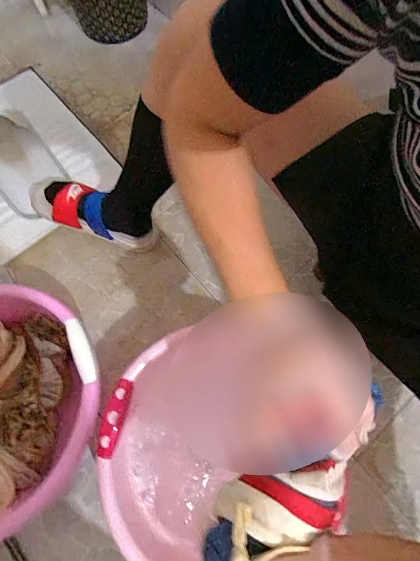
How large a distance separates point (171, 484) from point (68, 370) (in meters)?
0.254

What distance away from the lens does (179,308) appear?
0.701 metres

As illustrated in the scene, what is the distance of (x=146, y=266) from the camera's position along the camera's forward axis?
722 millimetres

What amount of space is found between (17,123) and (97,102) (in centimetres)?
24.7

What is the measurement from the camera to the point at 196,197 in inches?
12.68

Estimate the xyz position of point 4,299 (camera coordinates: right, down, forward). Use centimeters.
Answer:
(-34.5, 2.9, 56.9)

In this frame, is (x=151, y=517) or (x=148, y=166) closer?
(x=151, y=517)

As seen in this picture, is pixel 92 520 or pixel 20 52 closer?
pixel 92 520

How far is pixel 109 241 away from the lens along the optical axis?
71.5 cm

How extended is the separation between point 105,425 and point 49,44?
0.970 meters

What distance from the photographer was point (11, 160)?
0.901 metres

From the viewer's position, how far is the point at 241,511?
0.968 feet

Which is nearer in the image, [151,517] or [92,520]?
[151,517]

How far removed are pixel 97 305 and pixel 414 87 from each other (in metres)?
0.636

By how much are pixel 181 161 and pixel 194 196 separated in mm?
35

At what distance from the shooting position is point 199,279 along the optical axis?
0.715 meters

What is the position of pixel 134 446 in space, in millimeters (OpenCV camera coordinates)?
(-117, 247, 550)

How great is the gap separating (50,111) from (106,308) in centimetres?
57.6

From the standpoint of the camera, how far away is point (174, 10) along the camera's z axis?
916mm

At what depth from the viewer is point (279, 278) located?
12.84 inches

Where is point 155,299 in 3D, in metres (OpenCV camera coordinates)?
(-0.113, 0.035, 0.708)

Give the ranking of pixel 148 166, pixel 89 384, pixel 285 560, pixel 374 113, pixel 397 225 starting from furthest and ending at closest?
1. pixel 148 166
2. pixel 89 384
3. pixel 397 225
4. pixel 374 113
5. pixel 285 560

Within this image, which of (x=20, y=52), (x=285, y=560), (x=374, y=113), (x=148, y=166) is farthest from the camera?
(x=20, y=52)
